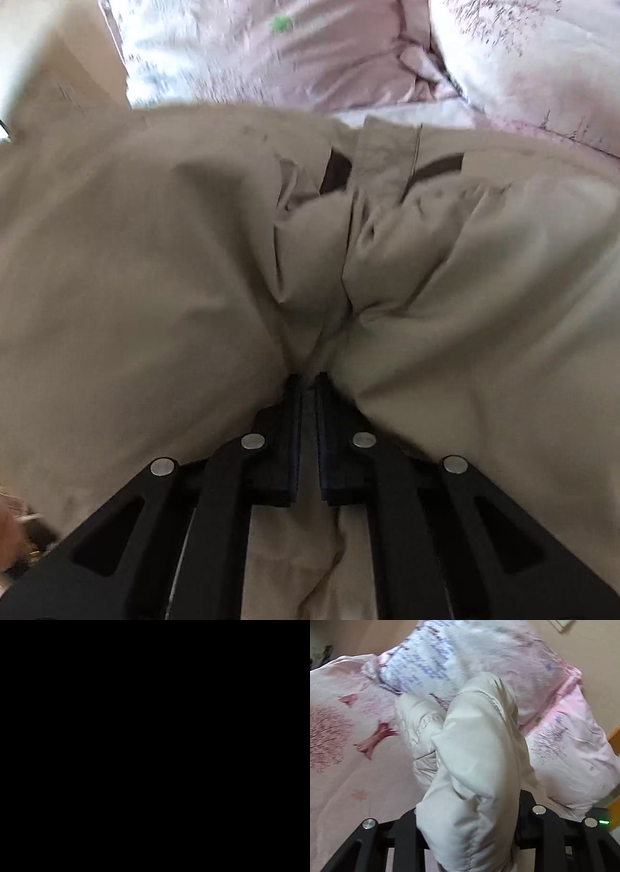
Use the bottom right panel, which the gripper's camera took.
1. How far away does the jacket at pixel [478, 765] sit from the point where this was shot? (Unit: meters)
0.070 meters
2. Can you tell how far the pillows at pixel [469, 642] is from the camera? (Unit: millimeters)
370 millimeters
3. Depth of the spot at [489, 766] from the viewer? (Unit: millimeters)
70 millimeters
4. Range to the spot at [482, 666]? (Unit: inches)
15.4 inches
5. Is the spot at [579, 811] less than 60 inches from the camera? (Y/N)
Y
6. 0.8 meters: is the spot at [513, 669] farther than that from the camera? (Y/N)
N
